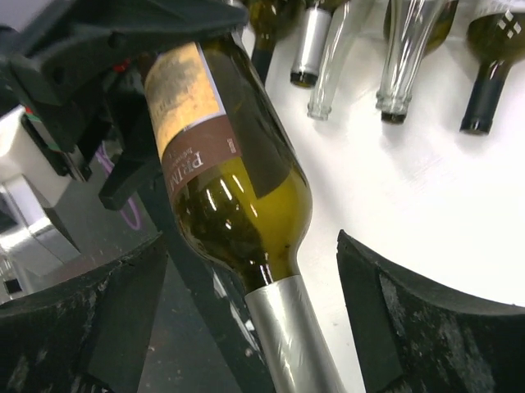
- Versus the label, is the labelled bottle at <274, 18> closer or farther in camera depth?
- Farther.
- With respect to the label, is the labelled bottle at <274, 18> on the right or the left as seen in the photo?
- Right.
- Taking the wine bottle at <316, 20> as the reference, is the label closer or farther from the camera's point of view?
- Closer.
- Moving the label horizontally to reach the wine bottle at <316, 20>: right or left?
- Right.
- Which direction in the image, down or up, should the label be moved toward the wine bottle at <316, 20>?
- Up.
